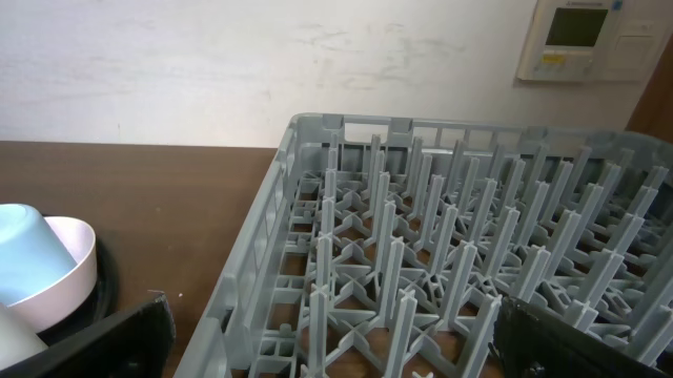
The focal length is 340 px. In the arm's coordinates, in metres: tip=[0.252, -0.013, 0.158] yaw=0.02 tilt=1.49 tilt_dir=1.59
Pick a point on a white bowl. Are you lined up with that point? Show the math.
White bowl: pixel (43, 309)
Where the gripper would land if it went straight down: below the picture
Gap right in the picture ≈ -0.220 m
Gap up in the picture ≈ 0.114 m
Picture right, in the arm's axes = (cos(yaw), sin(yaw)) = (cos(0.02), sin(0.02)) = (1.000, 0.020)
Picture up, in the arm's axes = (-sin(yaw), cos(yaw)) = (-0.020, 1.000)
Move = gap right · picture right + gap up · picture up = -0.220 · (1.000, 0.020) + 0.114 · (-0.020, 1.000) = (-0.222, 0.110) m
Target = tip + move = (0.252, -0.013) + (-0.222, 0.110) = (0.030, 0.097) m
Distance to move = √((-0.222)² + 0.110²) = 0.248 m
Lined up (within 0.02 m)? 0.248 ≥ 0.02, so no
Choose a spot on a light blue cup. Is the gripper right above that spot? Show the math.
Light blue cup: pixel (36, 258)
Where the gripper would land if it went straight down: below the picture
Gap right in the picture ≈ -0.226 m
Gap up in the picture ≈ 0.133 m
Picture right, in the arm's axes = (cos(yaw), sin(yaw)) = (cos(0.02), sin(0.02)) = (1.000, 0.020)
Picture up, in the arm's axes = (-sin(yaw), cos(yaw)) = (-0.020, 1.000)
Move = gap right · picture right + gap up · picture up = -0.226 · (1.000, 0.020) + 0.133 · (-0.020, 1.000) = (-0.229, 0.128) m
Target = tip + move = (0.252, -0.013) + (-0.229, 0.128) = (0.023, 0.115) m
Distance to move = √((-0.229)² + 0.128²) = 0.262 m
Lined up (within 0.02 m)? 0.262 ≥ 0.02, so no
